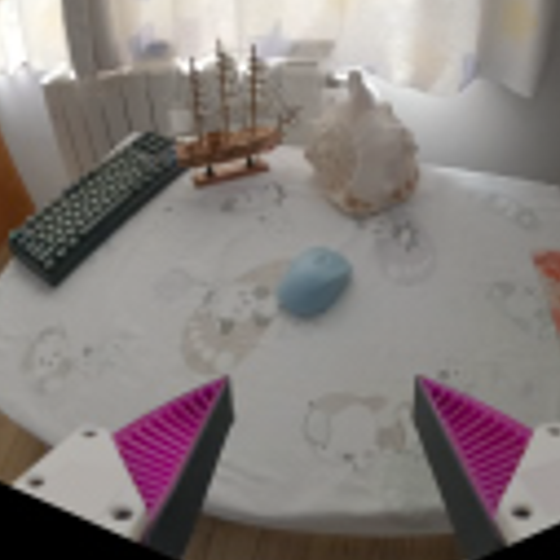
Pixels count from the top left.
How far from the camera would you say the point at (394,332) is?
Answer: 416 mm
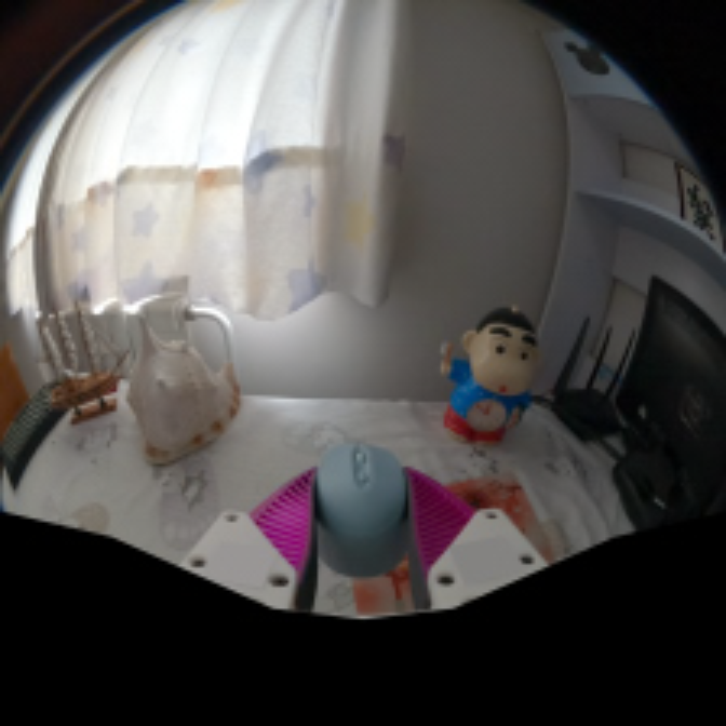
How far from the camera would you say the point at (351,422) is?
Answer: 453 mm
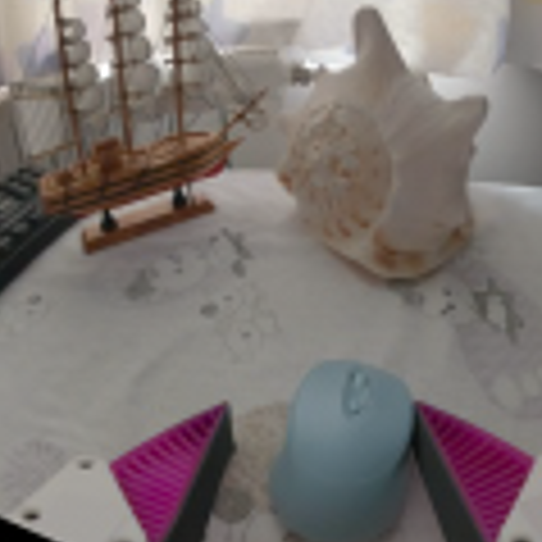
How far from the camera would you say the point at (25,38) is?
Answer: 506 mm
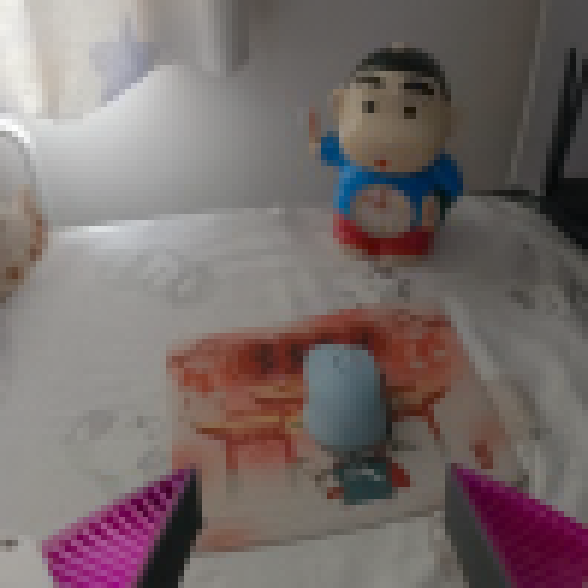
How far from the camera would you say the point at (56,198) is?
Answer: 824 mm
